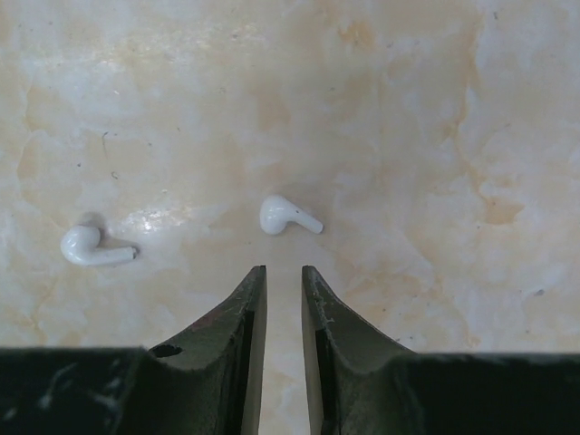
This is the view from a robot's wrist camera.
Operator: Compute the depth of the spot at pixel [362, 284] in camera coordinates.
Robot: That's 206 millimeters.
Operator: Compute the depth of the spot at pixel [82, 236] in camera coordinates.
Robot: That's 177 millimeters.
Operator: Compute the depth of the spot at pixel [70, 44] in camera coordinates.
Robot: That's 161 millimeters.
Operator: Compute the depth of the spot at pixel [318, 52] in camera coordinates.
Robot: That's 168 millimeters.
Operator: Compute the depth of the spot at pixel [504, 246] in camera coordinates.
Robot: That's 204 millimeters.
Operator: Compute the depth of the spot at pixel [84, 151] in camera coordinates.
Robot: That's 175 millimeters.
